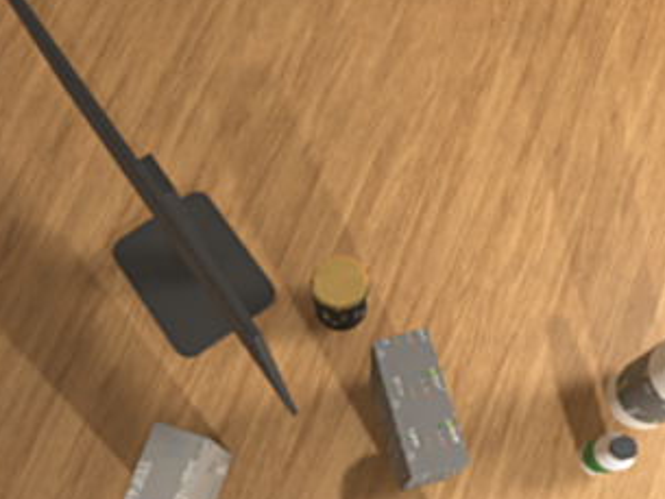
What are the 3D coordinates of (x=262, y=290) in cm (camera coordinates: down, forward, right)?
(6.0, 106.8, -10.1)

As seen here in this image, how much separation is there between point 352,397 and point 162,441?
291 millimetres

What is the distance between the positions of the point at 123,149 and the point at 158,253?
1.603ft

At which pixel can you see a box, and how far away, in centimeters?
[179, 473], 81.3 centimeters

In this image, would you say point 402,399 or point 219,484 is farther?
point 219,484

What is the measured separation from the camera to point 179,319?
3.465ft

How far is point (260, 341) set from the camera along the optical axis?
0.57 meters

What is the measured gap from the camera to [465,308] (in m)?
1.06

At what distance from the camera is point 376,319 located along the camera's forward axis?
105.7 centimetres

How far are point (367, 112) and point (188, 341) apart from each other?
44.5 centimetres

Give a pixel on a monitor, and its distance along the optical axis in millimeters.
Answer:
(144,240), 1104 millimeters

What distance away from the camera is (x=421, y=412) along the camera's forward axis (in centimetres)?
79.9

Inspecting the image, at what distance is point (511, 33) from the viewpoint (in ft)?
4.02

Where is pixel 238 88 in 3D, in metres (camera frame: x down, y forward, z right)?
(-0.249, 1.208, -0.149)

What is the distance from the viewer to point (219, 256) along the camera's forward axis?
3.580 feet

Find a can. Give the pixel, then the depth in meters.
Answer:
(341,293), 0.958 meters

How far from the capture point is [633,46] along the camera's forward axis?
47.58 inches

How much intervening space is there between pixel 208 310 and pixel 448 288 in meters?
0.34
